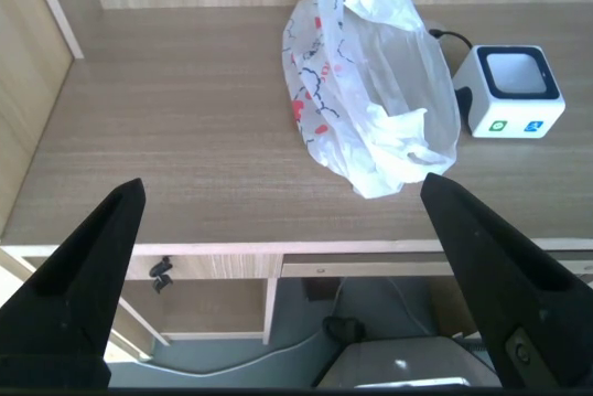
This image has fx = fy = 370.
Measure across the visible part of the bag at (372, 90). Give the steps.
Real size: about 21.5 cm
Opposite edges: (294, 109), (447, 73)
Apparent size = sqrt((447 - 294)^2 + (109 - 73)^2) = 157 px
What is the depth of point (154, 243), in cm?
40.2
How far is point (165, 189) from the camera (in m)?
0.441
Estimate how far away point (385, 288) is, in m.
1.108
